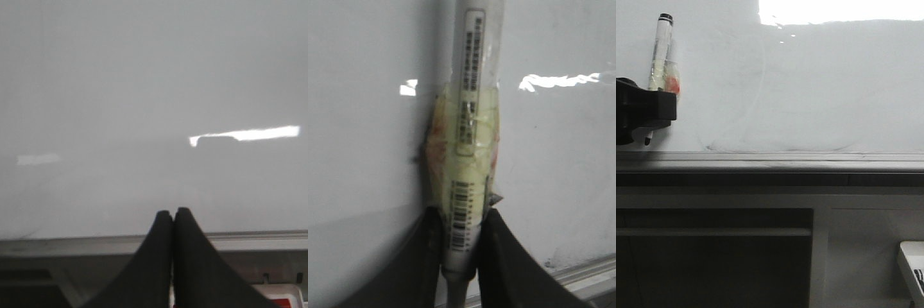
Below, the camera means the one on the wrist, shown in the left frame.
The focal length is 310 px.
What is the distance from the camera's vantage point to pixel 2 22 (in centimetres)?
32.9

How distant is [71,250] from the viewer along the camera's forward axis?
32.8 cm

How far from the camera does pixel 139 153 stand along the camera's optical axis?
309mm

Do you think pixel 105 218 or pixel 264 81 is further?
pixel 105 218

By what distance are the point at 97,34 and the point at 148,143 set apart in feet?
0.379

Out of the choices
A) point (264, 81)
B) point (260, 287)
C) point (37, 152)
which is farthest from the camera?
point (260, 287)

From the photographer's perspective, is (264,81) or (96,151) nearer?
(264,81)

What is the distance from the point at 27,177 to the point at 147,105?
0.484 ft

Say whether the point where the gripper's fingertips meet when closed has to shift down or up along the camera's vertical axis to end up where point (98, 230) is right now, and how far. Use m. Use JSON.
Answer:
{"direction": "down", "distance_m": 0.047}

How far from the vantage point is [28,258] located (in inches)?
13.38

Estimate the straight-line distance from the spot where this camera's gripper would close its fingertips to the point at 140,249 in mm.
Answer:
34

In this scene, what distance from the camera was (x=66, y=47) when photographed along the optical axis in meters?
0.316

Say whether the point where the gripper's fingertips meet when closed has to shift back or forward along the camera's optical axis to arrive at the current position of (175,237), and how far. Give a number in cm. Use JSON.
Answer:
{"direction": "back", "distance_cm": 2.5}

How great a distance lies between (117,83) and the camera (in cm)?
30.8

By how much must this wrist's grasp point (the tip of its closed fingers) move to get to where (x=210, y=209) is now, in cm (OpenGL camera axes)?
(4.5, -2.3, -18.2)

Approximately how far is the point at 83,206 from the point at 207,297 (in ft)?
0.911

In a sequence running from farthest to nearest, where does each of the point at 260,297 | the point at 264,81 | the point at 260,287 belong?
the point at 260,287 > the point at 264,81 > the point at 260,297

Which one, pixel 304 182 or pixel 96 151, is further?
pixel 96 151

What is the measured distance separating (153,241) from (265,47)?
0.787ft

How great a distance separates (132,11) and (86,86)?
0.084m

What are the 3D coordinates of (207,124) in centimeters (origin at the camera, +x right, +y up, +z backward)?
(5.0, 2.8, -29.2)

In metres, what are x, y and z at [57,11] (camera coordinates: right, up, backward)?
(-0.095, 0.139, -0.315)

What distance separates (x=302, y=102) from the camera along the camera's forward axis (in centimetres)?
27.0

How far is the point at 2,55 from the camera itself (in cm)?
33.3

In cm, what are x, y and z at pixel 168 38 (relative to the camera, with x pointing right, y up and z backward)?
(1.4, 10.8, -29.2)

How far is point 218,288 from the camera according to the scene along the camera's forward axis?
6.7 cm

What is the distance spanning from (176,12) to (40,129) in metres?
0.177
